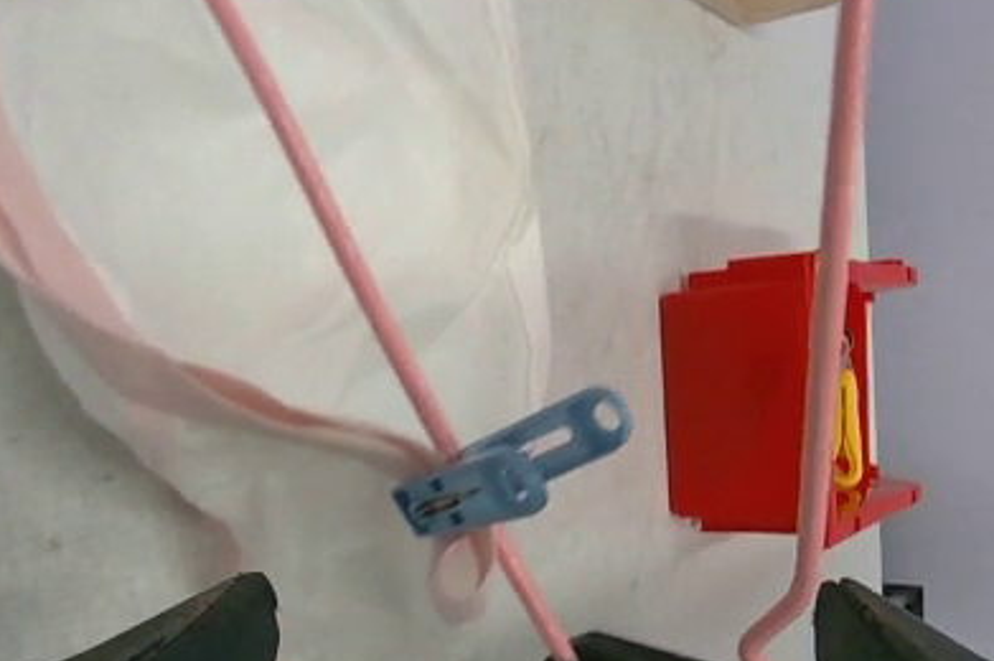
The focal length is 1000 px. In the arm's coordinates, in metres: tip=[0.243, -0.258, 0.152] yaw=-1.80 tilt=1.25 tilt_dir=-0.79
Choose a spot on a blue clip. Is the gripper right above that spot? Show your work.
Blue clip: pixel (494, 484)
Where the gripper would land: (56, 568)
Offset right in the image ≈ 0.018 m
Offset up in the image ≈ 0.018 m
Image right, in the arm's axes = (cos(yaw), sin(yaw)) = (cos(-1.80), sin(-1.80)) = (-0.227, -0.974)
Image up, in the arm's axes = (-sin(yaw), cos(yaw)) = (0.974, -0.227)
Move = offset right × image right + offset up × image up = 0.018 × (-0.227, -0.974) + 0.018 × (0.974, -0.227) = (0.013, -0.022) m
Goal = tip + move = (0.243, -0.258) + (0.013, -0.022) = (0.256, -0.280) m
Length of the move = √(0.013² + (-0.022)²) = 0.026 m
Lined up (within 0.02 m)? 0.026 ≥ 0.02, so no
